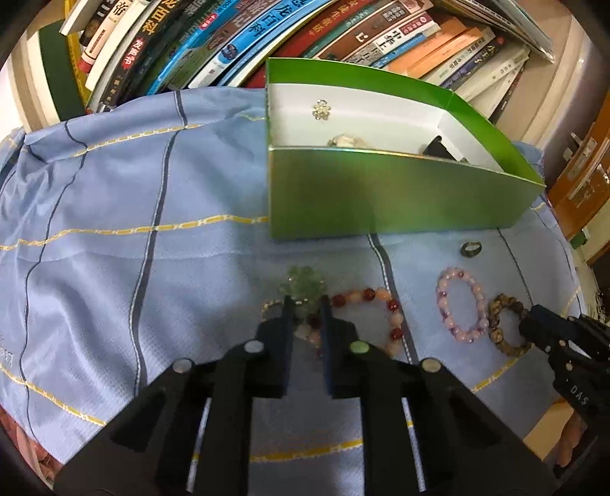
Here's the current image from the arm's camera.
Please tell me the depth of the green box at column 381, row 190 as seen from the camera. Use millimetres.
127
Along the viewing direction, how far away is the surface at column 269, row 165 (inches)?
4.1
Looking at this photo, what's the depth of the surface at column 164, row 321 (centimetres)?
11.5
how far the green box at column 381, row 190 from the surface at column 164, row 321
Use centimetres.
14.8
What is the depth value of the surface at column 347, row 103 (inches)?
10.3
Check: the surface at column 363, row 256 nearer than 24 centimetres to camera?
Yes
